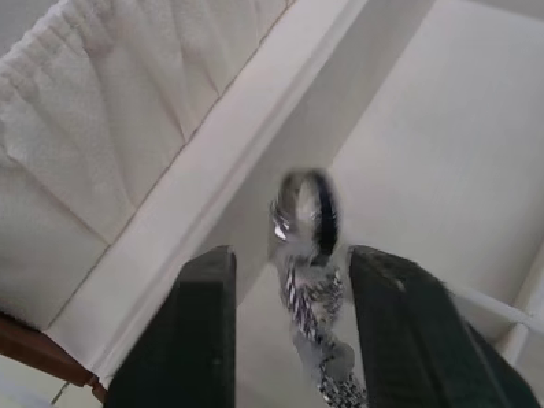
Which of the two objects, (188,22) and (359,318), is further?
(188,22)

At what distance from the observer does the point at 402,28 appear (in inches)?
8.58

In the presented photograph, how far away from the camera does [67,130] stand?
0.462ft

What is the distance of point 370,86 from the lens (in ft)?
0.703

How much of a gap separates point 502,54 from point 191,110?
126 mm

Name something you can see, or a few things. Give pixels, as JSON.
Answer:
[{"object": "silvery chain", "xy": [308, 274]}]

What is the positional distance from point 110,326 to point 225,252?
7.1 cm

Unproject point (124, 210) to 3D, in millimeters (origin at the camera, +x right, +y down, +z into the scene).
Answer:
(-46, 2, 167)

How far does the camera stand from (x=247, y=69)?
18.4cm

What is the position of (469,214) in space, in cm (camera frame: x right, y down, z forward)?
(6.8, 0.3, 19.0)

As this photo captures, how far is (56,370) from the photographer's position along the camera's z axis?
0.139m

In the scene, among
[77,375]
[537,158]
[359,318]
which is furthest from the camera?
[537,158]

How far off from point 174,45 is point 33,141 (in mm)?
53

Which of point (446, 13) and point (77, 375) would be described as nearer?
point (77, 375)

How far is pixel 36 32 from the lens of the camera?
0.406 ft

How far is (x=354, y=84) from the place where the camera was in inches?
7.94

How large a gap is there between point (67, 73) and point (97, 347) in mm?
74

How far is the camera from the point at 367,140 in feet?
0.696
